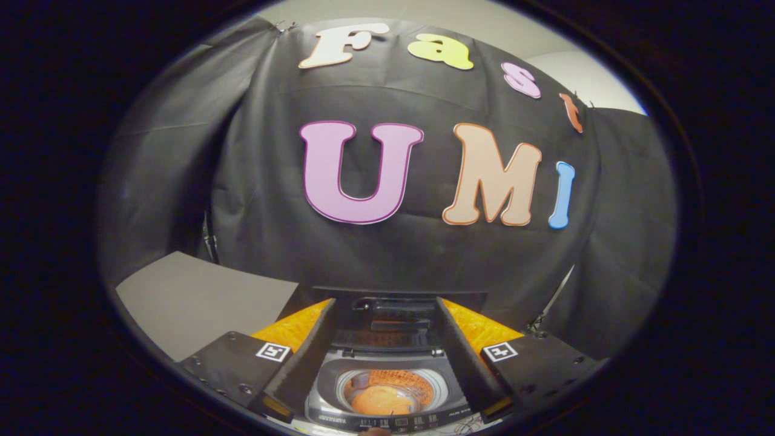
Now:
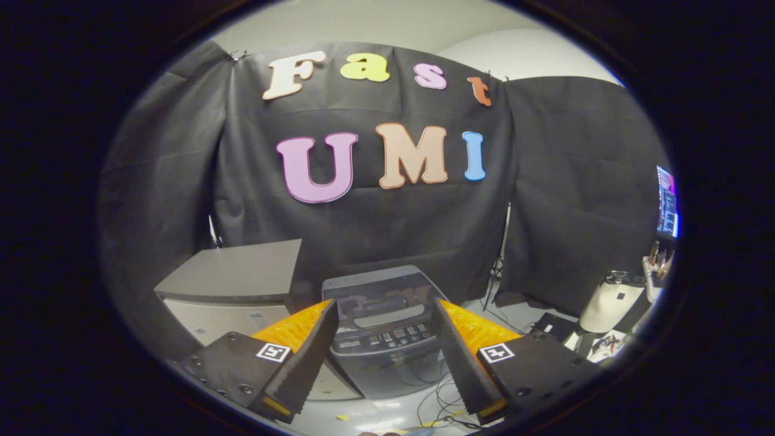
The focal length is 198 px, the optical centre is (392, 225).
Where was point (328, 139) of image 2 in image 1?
[377, 130]
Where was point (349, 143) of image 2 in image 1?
[409, 142]
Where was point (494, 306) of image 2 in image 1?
hidden
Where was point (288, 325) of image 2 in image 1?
on the gripper
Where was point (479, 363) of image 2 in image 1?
on the gripper
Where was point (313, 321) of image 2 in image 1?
on the gripper
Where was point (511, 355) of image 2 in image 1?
on the gripper
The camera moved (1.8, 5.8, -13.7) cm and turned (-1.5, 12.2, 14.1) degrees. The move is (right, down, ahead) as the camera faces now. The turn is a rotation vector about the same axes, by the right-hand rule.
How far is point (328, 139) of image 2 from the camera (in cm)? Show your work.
Match in image 1: (377, 130)
Lens distortion: too large to triangulate
Estimated depth ≈ 60.9 cm
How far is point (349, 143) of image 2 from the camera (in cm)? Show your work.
Match in image 1: (409, 142)
Lens distortion: too large to triangulate
Estimated depth ≈ 63.9 cm
